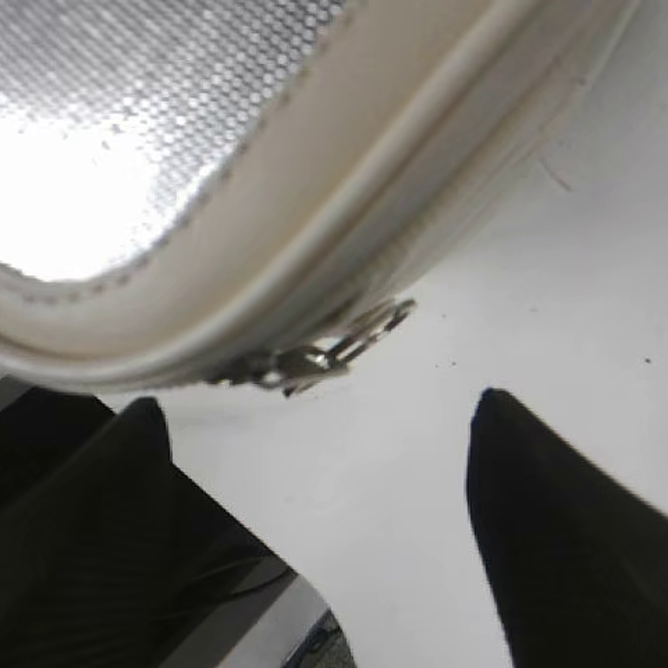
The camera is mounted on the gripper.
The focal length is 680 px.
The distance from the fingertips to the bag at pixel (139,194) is 6.2 centimetres.
